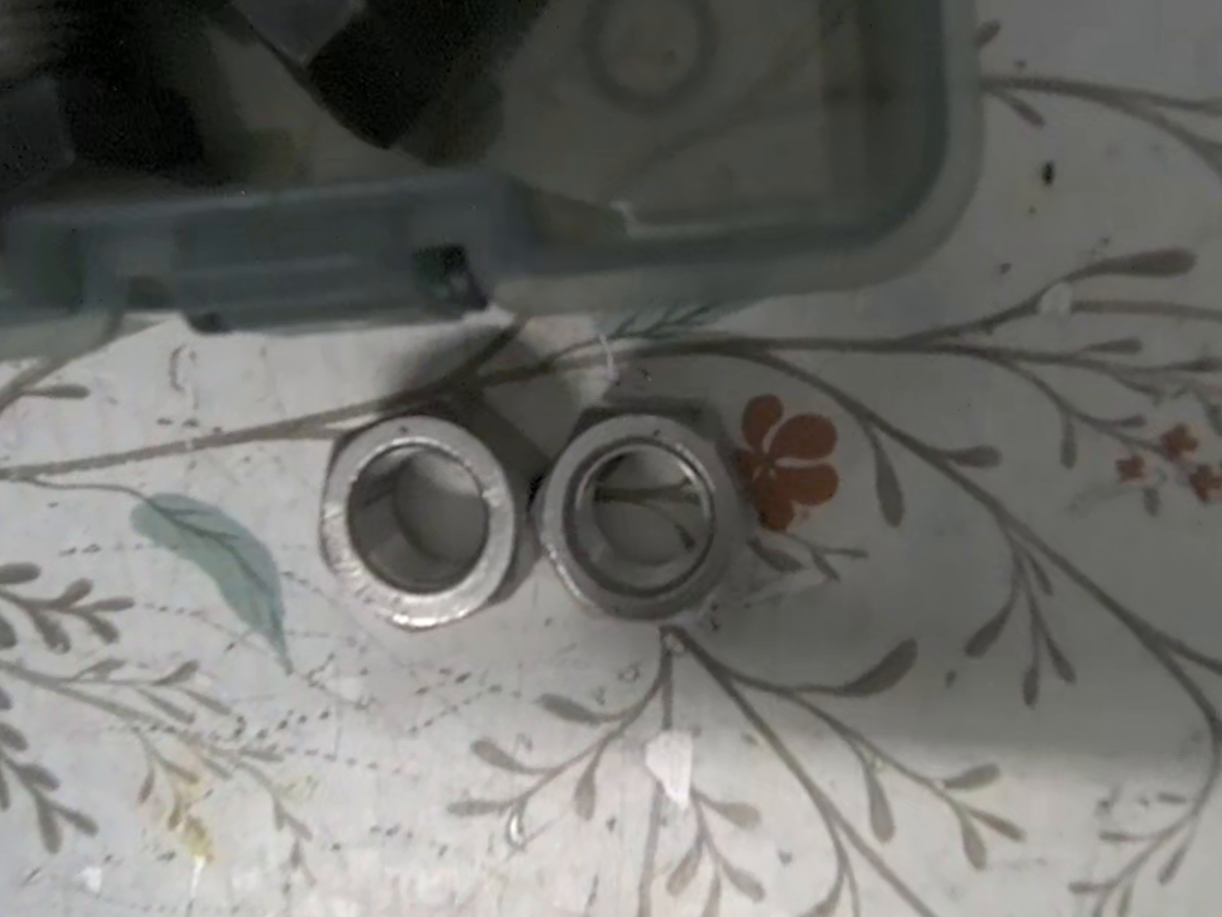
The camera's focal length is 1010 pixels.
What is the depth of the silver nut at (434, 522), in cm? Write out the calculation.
Actual size ≈ 2.4 cm
Opposite edges: (321, 522), (522, 522)
Apparent size = 522 - 321 = 201 px
Depth = focal length × actual size / apparent size = 1010 × 2.4 / 201 = 12.1 cm
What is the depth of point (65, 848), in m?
0.140
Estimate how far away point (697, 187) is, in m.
0.122
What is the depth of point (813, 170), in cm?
12.1
